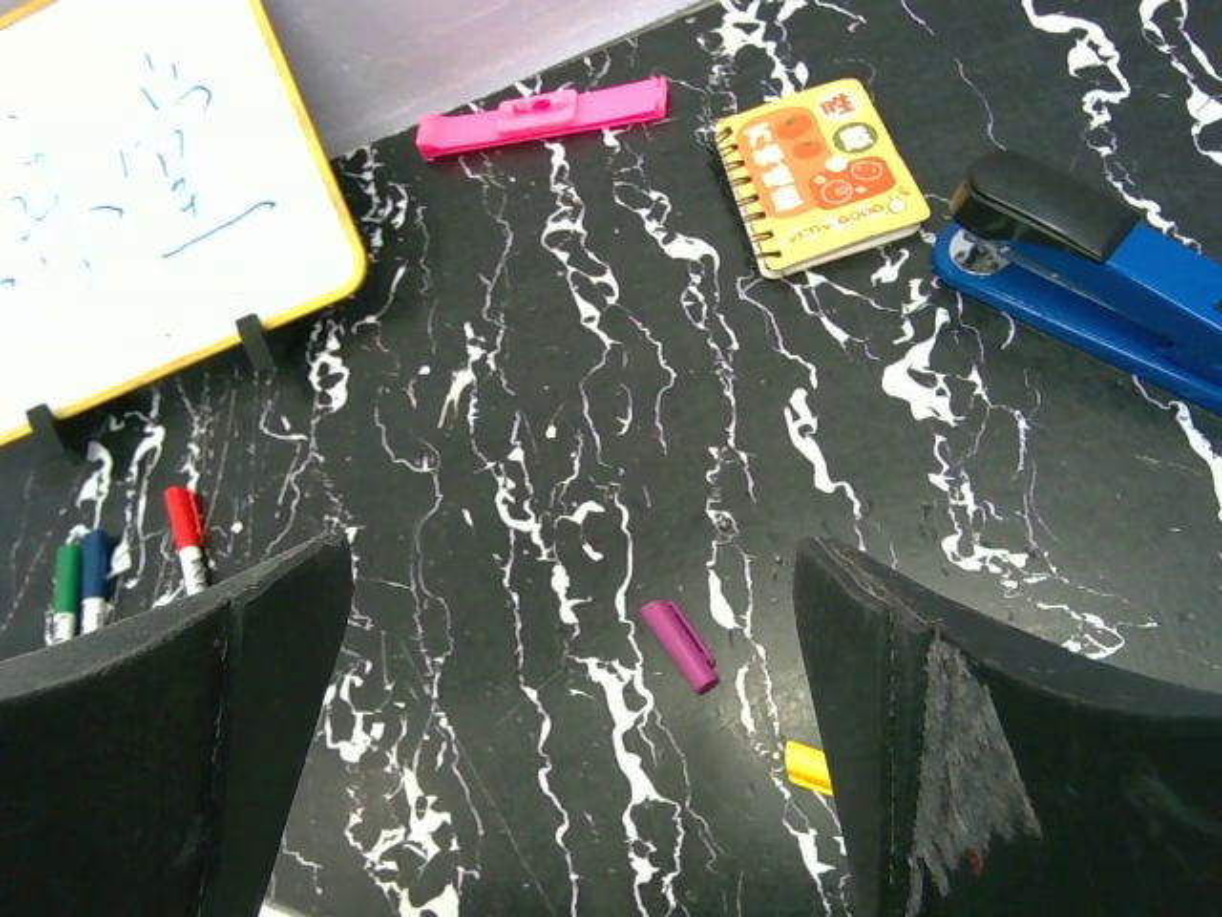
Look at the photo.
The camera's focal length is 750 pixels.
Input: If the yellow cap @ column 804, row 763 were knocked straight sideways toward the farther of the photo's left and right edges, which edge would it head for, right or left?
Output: Left
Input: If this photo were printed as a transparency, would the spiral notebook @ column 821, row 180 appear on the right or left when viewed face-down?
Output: Left
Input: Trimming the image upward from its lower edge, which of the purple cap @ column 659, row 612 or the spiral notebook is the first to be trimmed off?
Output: The purple cap
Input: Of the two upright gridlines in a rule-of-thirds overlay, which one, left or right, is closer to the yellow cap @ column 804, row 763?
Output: Right
